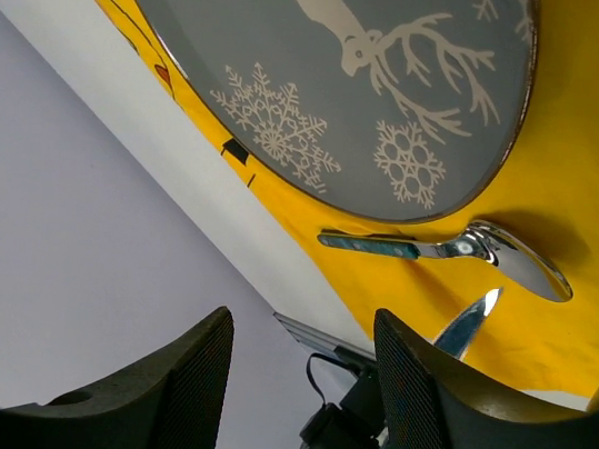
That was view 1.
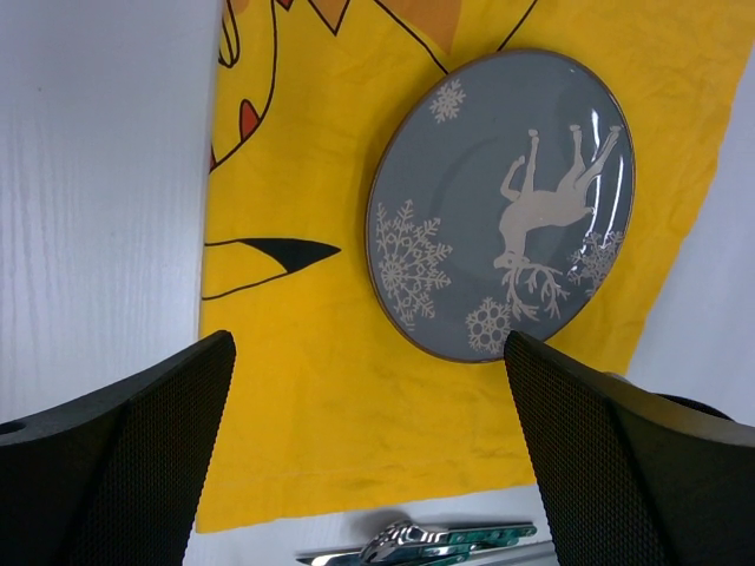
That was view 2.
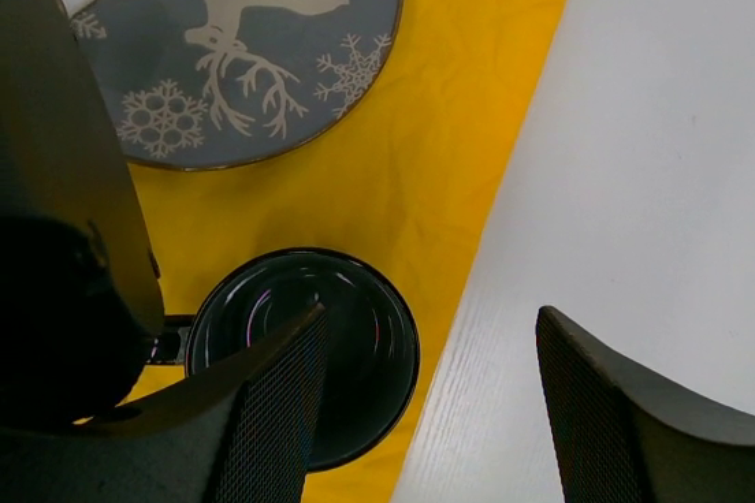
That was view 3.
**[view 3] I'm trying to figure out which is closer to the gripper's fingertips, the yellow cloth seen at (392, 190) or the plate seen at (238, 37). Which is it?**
the yellow cloth

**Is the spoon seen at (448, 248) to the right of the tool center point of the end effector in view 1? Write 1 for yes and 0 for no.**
1

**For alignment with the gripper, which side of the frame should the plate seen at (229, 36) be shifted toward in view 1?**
right

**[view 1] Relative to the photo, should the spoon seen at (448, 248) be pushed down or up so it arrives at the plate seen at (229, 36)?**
up

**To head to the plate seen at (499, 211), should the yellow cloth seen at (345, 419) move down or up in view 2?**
up

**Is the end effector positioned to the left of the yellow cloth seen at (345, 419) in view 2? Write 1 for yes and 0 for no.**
0

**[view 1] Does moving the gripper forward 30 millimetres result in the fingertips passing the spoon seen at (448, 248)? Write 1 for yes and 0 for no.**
0

